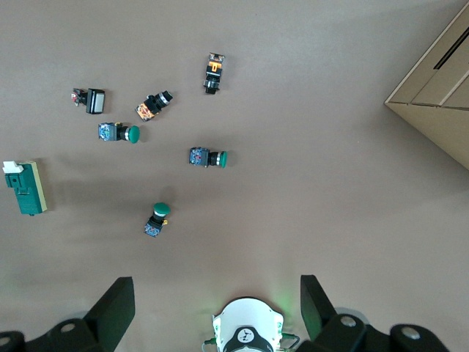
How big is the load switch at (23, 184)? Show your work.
True span ≈ 12.6 cm
Edges: (19, 163), (31, 215)
Span in the image = √((31 − 19)² + (215 − 163)²) = 53 px
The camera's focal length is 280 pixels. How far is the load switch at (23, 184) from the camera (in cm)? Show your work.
Depth = focal length × true span / span in the image = 280 × 12.6 / 53 = 66.6 cm
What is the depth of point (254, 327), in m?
0.68
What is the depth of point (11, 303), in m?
0.78
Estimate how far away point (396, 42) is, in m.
0.56
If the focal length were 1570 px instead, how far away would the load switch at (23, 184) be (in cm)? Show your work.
Depth = focal length × true span / span in the image = 1570 × 12.6 / 53 = 373.2 cm
